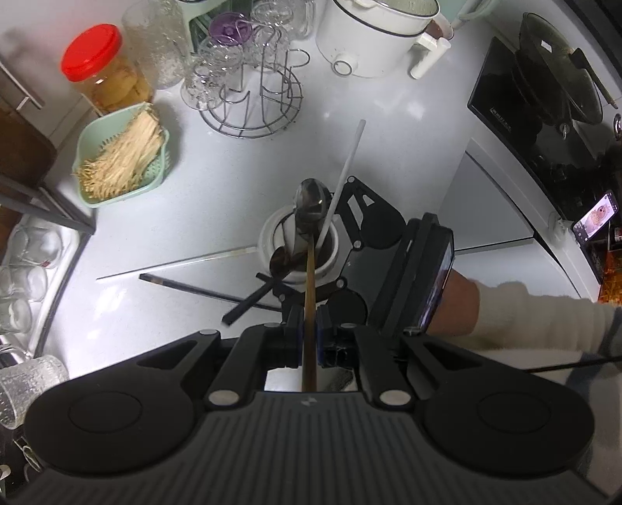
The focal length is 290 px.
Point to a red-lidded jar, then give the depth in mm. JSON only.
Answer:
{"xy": [103, 74], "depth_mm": 249}

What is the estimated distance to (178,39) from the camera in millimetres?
287

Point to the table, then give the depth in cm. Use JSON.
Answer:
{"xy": [218, 202], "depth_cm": 39.0}

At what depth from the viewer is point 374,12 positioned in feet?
0.991

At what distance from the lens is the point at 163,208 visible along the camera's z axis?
37.2 cm

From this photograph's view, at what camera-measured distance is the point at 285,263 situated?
0.834ft

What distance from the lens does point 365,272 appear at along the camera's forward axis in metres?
0.258

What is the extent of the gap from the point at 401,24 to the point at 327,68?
17.0 centimetres

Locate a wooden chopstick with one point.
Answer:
(310, 295)

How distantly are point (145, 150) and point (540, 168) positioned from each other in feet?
2.662

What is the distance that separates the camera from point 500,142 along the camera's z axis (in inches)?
20.62

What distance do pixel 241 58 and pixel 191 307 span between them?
0.342 m

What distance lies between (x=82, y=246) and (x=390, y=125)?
20.98 inches

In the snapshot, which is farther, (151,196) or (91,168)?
(151,196)

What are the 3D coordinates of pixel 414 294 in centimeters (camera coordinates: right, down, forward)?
(6.9, 3.3, 18.4)

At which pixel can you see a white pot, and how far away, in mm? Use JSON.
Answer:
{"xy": [373, 35], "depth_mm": 345}

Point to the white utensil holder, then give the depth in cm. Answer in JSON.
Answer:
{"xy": [268, 242], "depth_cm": 27.6}

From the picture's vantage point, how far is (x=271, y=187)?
0.407 m

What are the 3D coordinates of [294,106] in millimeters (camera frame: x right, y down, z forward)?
(-25, -218, 426)

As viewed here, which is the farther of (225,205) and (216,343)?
(225,205)

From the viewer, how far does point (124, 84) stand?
0.295 meters

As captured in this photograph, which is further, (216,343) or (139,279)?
(139,279)
